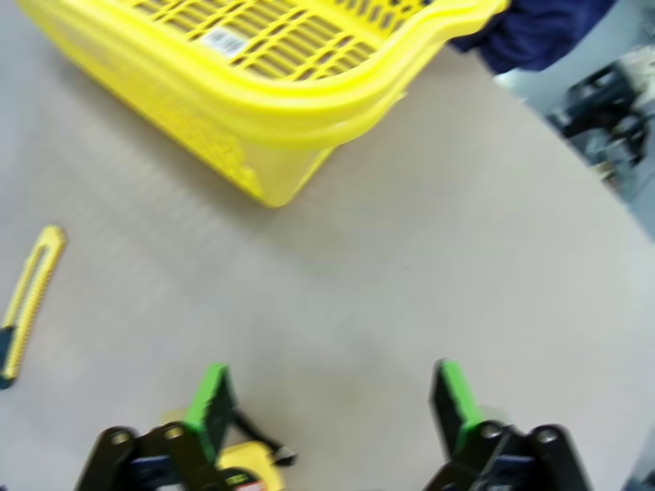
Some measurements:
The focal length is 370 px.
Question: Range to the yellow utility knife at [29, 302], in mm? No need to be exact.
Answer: 253 millimetres.

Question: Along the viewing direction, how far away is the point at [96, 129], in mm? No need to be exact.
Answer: 286 millimetres.

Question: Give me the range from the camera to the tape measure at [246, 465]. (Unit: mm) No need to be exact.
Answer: 212 millimetres.

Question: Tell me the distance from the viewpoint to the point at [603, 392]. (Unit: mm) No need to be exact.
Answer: 238 millimetres.

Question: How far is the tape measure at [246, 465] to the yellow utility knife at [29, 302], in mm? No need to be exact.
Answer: 228 millimetres.

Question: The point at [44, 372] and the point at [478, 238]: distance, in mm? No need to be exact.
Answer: 371 millimetres.

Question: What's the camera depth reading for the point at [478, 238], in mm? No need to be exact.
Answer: 260 millimetres.

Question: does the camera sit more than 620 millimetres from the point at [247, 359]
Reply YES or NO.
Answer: NO.

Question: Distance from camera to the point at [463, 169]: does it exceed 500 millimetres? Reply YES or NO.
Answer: NO.

